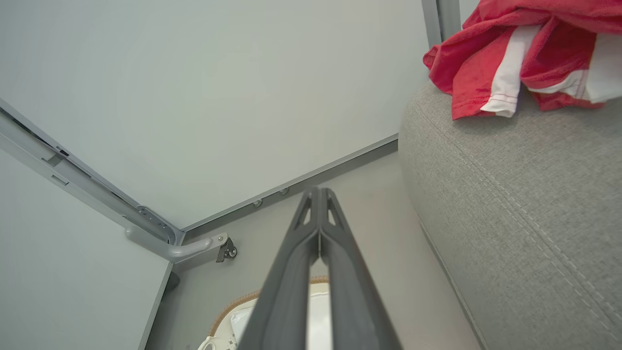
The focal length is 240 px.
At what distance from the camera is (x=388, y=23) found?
0.517 metres

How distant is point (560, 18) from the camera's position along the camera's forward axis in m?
0.153

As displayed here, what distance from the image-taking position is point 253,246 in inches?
29.69

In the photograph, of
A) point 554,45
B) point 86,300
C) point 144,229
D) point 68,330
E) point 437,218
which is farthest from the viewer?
point 144,229

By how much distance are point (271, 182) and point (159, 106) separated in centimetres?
36.6

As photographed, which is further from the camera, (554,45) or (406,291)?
(406,291)

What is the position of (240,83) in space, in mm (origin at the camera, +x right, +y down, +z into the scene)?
(-168, -218, 567)

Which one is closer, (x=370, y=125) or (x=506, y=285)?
(x=506, y=285)

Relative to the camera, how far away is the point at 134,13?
45.2 centimetres

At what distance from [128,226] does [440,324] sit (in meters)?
0.806

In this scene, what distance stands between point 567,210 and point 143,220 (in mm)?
954

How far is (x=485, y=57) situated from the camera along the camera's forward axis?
0.218m

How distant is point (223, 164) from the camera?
70.5 centimetres

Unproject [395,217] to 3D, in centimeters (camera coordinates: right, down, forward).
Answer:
(21.2, 10.7, 59.5)

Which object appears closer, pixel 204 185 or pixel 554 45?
pixel 554 45

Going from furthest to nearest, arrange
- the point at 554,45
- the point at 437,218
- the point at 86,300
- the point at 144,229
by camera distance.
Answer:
1. the point at 144,229
2. the point at 86,300
3. the point at 437,218
4. the point at 554,45

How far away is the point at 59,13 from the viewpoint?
428 millimetres

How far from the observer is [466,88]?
0.777ft

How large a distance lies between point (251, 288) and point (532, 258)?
25.02 inches

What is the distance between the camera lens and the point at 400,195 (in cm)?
63.4

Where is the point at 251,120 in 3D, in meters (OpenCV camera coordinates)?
(-0.157, -0.142, 0.628)

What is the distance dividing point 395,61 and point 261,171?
0.472m

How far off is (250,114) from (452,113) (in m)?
0.486
